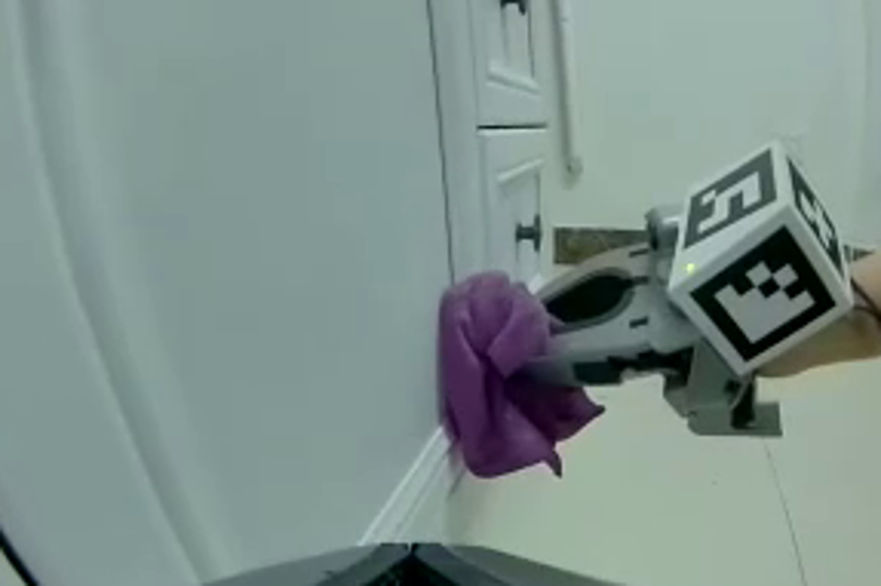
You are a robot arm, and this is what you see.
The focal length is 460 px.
Looking at the cloth, how wide is it?
Answer: Roughly 7.4 cm.
Report the depth value at the cloth.
Answer: Roughly 27.1 cm.
